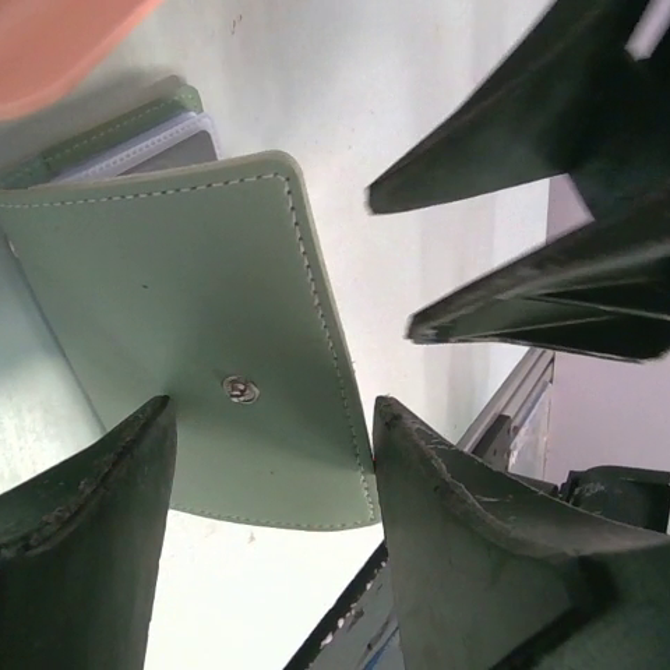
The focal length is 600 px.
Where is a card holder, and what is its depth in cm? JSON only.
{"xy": [170, 257], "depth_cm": 12.3}
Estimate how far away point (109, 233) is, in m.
0.13
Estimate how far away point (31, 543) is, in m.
0.06
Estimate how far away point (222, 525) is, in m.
0.24
